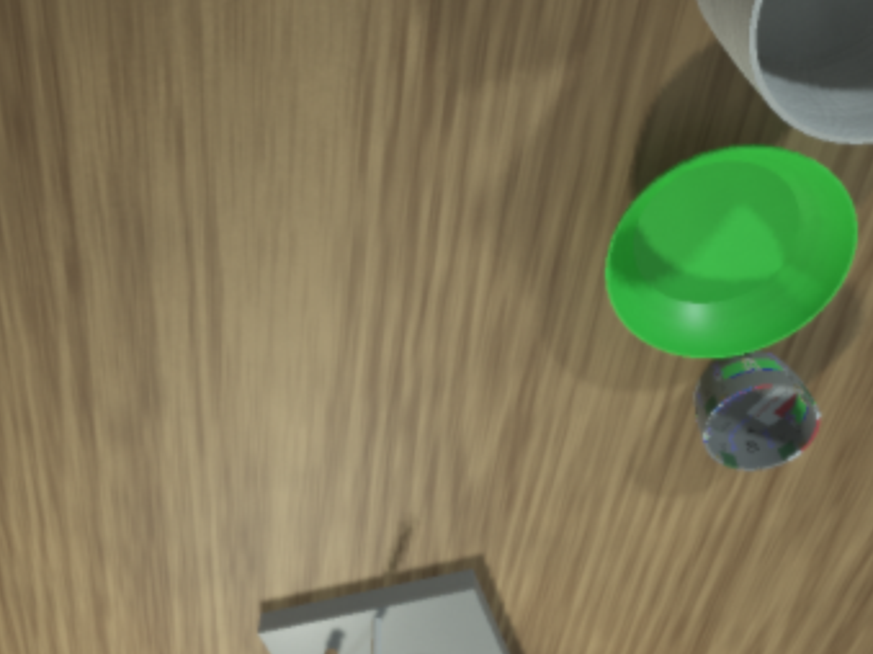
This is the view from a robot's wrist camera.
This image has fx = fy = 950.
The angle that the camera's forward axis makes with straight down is 34 deg.
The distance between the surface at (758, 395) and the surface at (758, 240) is 7.3 cm.
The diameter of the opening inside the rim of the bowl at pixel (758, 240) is 8.3 cm.
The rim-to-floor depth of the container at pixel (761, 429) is 2.0 cm.
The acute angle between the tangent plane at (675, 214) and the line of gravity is 90 deg.
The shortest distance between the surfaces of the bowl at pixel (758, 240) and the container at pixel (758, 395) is 1.5 cm.
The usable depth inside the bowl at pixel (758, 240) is 1.8 cm.
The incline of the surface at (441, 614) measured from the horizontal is 0 deg.
